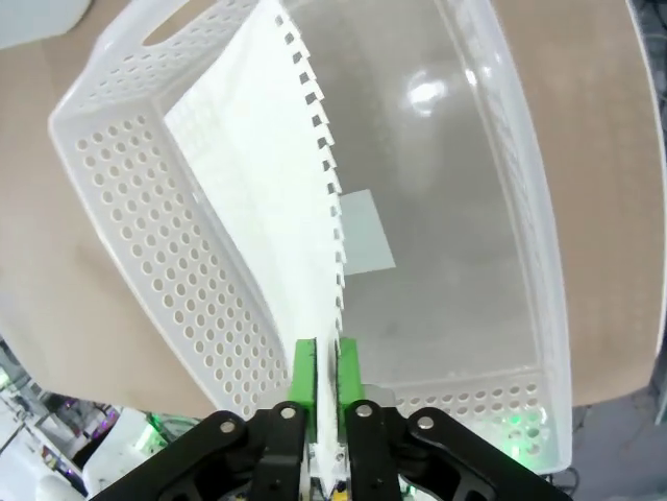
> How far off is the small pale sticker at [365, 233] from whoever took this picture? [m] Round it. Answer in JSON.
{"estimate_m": 0.22}
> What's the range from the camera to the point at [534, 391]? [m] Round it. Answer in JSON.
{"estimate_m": 0.21}
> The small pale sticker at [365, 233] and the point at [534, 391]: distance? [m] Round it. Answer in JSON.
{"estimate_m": 0.15}
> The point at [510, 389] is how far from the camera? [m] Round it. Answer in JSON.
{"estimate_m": 0.22}
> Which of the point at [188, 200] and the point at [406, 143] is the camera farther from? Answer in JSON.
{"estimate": "point at [188, 200]"}
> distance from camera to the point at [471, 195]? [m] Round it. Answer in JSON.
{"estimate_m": 0.19}
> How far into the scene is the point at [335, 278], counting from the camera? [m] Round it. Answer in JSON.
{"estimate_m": 0.13}
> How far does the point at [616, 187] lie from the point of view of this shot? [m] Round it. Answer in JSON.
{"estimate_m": 0.15}
